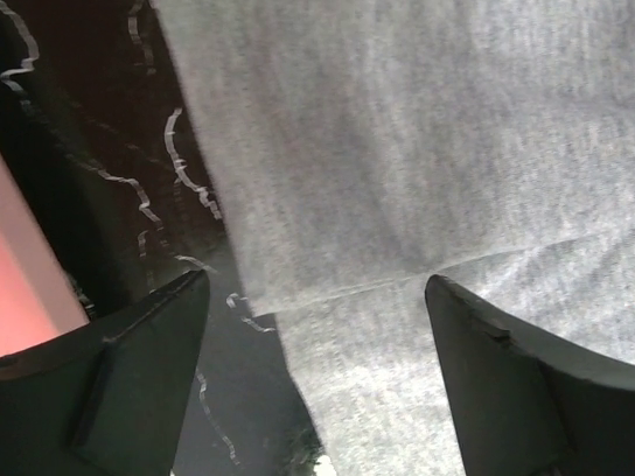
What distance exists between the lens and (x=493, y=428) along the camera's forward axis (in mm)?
96

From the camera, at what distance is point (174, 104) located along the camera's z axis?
150 mm

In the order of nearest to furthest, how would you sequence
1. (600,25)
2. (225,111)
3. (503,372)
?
(503,372) < (600,25) < (225,111)

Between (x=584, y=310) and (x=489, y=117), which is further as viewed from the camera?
(x=584, y=310)

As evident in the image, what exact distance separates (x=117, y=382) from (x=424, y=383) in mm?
133

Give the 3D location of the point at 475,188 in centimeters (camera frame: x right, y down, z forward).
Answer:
(5.1, -1.6, 14.6)

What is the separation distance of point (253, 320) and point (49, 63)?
117mm

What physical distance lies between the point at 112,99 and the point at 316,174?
0.07 metres

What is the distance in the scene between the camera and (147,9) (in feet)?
0.45

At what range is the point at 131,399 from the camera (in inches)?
3.61

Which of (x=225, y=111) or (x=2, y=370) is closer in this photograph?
(x=2, y=370)

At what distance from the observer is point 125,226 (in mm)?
176

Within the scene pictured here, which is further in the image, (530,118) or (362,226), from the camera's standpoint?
(362,226)

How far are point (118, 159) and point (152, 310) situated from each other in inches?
3.12

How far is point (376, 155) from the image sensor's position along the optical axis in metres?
0.15

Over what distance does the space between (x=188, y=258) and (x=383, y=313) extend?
0.256ft

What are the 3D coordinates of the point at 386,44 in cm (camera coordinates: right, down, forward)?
(2.0, -5.6, 13.1)

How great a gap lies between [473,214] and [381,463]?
0.431 ft

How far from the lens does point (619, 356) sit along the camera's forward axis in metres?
0.16

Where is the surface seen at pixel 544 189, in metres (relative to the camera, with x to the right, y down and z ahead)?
(0.072, -0.015, 0.142)

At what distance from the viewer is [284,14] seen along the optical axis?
0.432 ft

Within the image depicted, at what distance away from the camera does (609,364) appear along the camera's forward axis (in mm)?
80

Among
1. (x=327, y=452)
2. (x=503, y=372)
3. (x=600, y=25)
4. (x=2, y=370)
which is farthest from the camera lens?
(x=327, y=452)
